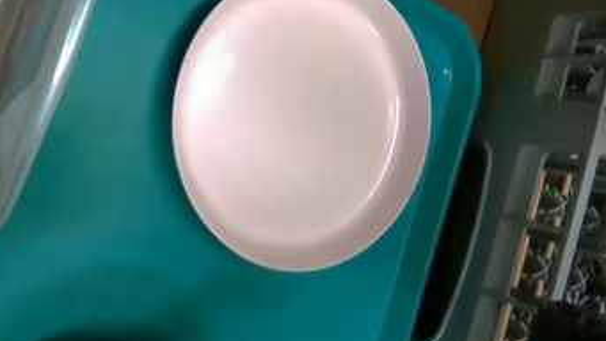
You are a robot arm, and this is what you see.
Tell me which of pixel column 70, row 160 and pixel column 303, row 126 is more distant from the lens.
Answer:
Pixel column 303, row 126 is farther.
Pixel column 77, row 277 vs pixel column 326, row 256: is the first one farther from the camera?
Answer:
no
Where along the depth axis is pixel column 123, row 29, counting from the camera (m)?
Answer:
0.306 m, roughly.
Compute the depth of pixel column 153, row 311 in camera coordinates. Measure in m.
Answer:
That's 0.338 m.
